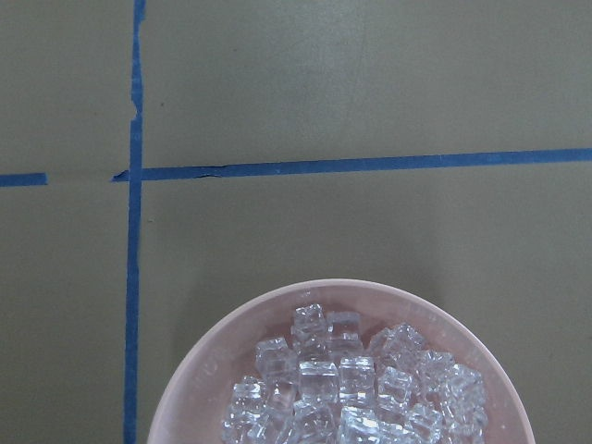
How wide must the gripper open to fit around the ice at pixel (356, 370) in cm?
2.2 centimeters.
